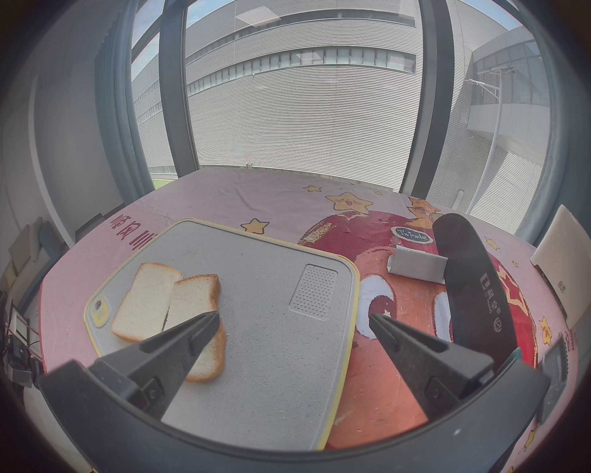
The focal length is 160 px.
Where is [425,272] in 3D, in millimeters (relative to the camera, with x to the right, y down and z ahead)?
(131, 35, 132)

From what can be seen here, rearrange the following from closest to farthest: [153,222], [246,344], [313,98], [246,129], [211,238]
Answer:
[246,344] → [211,238] → [153,222] → [313,98] → [246,129]

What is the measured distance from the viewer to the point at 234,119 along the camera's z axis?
0.812m

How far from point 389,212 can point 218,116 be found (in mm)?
1151

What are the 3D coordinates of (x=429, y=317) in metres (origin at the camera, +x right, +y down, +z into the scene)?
(0.117, 0.070, 0.105)

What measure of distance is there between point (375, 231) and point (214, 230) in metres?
0.213

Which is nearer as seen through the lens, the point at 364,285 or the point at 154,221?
the point at 364,285

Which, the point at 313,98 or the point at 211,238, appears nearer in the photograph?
the point at 211,238

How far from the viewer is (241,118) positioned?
0.794 meters

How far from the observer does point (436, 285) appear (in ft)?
0.428

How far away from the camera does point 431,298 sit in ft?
0.393

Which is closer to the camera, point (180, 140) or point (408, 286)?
point (408, 286)

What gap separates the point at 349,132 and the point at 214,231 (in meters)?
0.755

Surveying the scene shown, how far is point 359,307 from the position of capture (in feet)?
0.395

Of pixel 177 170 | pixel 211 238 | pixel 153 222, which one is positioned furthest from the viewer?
pixel 177 170

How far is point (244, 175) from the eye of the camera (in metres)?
0.388

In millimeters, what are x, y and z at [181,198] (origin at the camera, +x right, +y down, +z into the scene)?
(-240, -83, 290)

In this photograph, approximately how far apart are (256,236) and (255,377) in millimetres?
140

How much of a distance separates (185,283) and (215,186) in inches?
11.02

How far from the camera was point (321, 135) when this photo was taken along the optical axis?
70.9cm

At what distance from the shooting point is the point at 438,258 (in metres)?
0.126

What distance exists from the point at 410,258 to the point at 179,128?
4.756ft

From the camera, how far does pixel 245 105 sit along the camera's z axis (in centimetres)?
73.6
